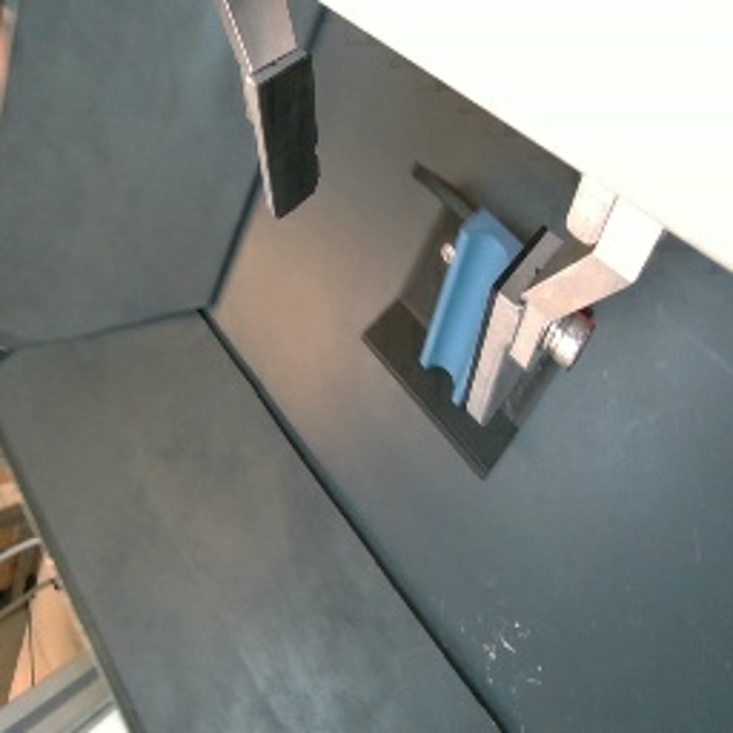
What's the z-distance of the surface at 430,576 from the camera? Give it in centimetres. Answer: 36.9
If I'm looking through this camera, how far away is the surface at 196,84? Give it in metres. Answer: 0.384
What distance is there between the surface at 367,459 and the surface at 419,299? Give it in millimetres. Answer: 116
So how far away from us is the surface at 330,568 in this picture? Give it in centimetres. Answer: 38.2
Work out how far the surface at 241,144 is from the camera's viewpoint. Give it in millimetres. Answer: 408
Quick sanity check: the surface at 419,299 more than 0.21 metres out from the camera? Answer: Yes
